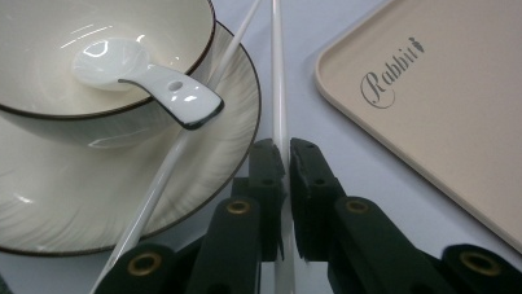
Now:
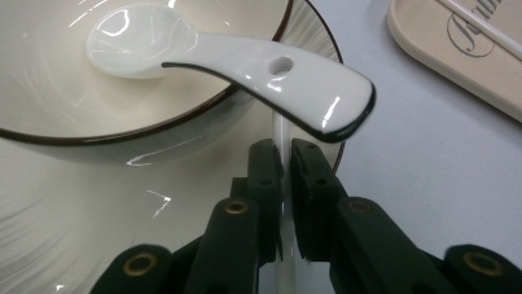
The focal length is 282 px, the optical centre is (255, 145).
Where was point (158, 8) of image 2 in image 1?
[131, 42]
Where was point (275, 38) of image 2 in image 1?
[189, 72]
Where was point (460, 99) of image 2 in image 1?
[362, 137]
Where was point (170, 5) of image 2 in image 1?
[138, 41]
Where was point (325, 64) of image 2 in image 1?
[198, 86]
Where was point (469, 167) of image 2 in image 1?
[358, 189]
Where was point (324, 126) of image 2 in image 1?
[186, 118]
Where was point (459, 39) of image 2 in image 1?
[368, 93]
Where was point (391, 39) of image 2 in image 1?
[317, 87]
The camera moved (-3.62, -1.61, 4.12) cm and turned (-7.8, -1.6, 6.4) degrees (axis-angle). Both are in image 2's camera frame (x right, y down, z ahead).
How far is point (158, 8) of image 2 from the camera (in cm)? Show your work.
Same point in image 1: (131, 42)
Lens distortion: small
Without the rotation = (131, 42) rotated by (7.8, 1.6, -6.4) degrees = (120, 13)
Shift in x = 120 - 158 = -38 px
Pixels from centre = 120 - 255 = -135 px
Depth = (focal length · move right - pixels from centre · move ahead) / shift = (282 · (-3.62) - (-135) · 4.12) / (-38) = (-1020.84 - (-556.2)) / (-38) = -464.64 / (-38) = 12.2 cm
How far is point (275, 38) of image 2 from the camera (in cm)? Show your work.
Same point in image 1: (189, 72)
Lens distortion: small
Without the rotation = (189, 72) rotated by (7.8, 1.6, -6.4) degrees = (184, 38)
Shift in x = 184 - 275 = -91 px
Pixels from centre = 184 - 255 = -71 px
Depth = (focal length · move right - pixels from centre · move ahead) / shift = (282 · (-3.62) - (-71) · 4.12) / (-91) = (-1020.84 - (-292.52)) / (-91) = -728.32 / (-91) = 8.0 cm
